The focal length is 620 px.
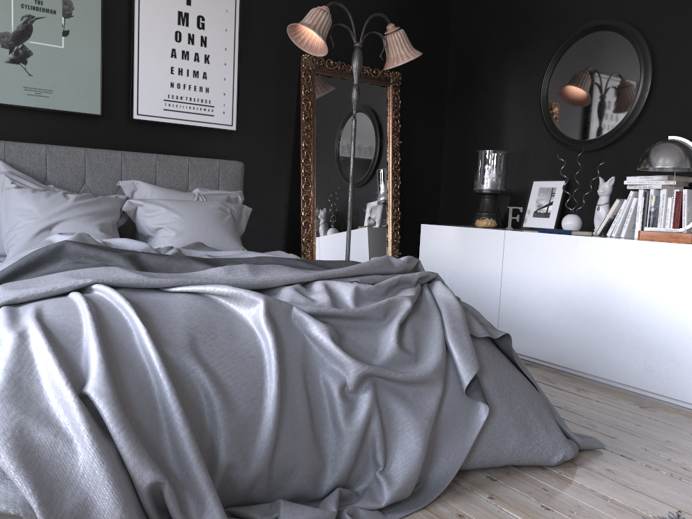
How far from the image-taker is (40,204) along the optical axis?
3.49 meters

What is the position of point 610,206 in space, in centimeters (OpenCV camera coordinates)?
(187, -37, 440)

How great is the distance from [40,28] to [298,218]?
7.37ft

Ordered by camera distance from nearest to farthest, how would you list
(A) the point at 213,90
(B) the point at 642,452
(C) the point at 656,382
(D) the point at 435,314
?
(D) the point at 435,314 → (B) the point at 642,452 → (C) the point at 656,382 → (A) the point at 213,90

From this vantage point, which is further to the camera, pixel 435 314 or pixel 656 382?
pixel 656 382

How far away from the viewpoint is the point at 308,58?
4.96 metres

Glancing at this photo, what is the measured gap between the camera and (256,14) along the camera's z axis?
15.6ft

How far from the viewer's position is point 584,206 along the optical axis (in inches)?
180

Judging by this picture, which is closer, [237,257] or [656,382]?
[237,257]

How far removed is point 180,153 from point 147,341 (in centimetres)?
299

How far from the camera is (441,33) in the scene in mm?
5734

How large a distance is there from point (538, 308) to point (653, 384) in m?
0.88

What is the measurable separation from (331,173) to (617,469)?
3307 mm

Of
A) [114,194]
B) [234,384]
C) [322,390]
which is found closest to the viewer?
[234,384]

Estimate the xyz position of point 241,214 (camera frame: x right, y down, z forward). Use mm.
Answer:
(-729, -312, 4302)

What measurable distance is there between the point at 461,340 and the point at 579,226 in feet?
7.50

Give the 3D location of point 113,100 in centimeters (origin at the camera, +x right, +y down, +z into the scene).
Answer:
(-159, -109, 426)

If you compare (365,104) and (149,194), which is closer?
(149,194)

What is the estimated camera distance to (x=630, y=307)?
356 centimetres

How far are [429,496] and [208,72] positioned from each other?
138 inches

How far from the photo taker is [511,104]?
517cm

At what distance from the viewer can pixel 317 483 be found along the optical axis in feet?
6.52

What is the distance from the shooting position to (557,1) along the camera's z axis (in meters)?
4.78
